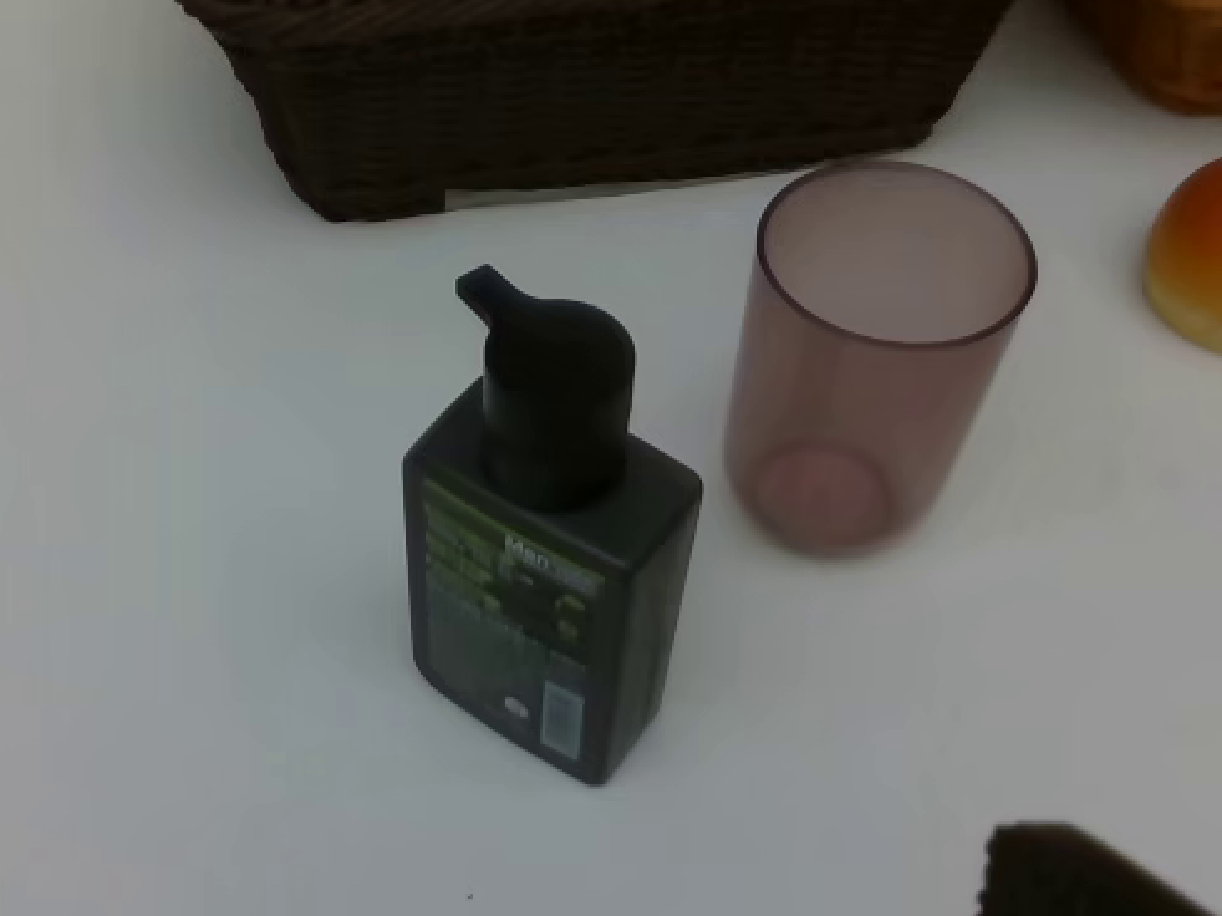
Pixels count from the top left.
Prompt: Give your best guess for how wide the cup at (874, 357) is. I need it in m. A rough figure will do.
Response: 0.07 metres

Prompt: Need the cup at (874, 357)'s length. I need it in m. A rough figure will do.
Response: 0.11 metres

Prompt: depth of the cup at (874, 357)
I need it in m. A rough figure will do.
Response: 0.36 metres

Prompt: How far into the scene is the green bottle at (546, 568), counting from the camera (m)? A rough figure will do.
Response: 0.33 metres

